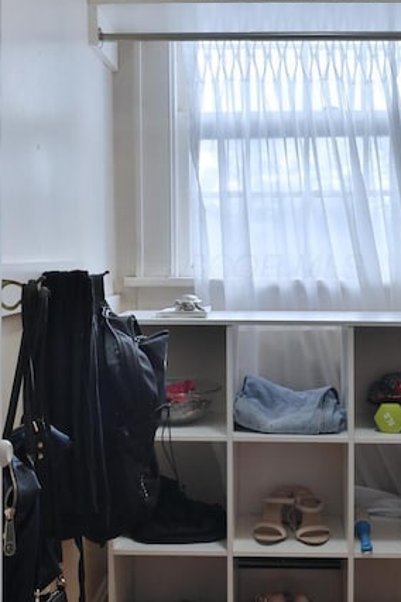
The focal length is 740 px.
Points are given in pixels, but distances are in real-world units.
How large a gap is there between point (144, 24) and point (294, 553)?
1755 millimetres

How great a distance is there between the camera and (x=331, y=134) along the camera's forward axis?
2536mm

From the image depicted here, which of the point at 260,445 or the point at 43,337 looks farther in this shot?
the point at 260,445

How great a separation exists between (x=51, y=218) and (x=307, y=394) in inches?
40.2

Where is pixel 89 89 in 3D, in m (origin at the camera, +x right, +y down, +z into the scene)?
(-0.34, -0.66, 2.34)

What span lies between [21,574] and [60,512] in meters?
0.31

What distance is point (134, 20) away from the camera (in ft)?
7.92

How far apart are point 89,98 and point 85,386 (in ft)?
3.40

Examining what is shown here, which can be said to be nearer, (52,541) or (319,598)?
(52,541)

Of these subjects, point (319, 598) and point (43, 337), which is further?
point (319, 598)

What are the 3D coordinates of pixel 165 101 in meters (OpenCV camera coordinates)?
(-0.12, -0.72, 2.65)

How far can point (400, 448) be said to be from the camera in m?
2.59

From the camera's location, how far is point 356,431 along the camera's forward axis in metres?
2.33

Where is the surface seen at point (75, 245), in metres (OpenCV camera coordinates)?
(-0.35, -0.16, 2.16)

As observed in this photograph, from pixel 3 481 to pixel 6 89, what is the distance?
2.62ft

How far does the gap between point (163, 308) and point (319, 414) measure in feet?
2.29

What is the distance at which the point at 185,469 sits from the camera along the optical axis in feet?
8.74

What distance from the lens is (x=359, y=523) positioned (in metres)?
2.36

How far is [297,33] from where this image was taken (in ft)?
7.78

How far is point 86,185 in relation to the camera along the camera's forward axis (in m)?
2.30

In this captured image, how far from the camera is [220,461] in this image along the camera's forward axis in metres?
2.64
